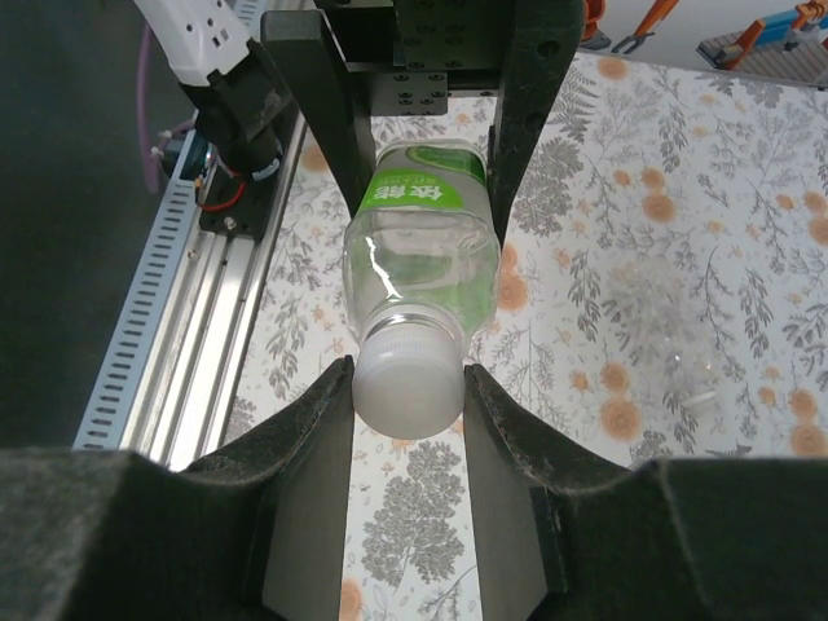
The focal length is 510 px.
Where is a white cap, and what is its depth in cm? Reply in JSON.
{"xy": [409, 384], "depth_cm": 13.6}
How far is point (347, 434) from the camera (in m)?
0.125
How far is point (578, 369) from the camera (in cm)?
52.3
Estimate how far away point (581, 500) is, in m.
0.047
